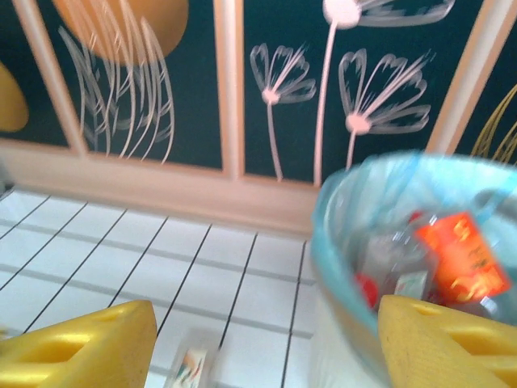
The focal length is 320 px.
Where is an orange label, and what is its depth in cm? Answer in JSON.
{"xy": [469, 275], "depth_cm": 28.4}
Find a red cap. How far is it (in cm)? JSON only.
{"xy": [365, 282], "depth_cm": 27.4}
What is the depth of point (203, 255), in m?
0.61
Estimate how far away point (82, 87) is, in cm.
59.3
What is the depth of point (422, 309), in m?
0.08
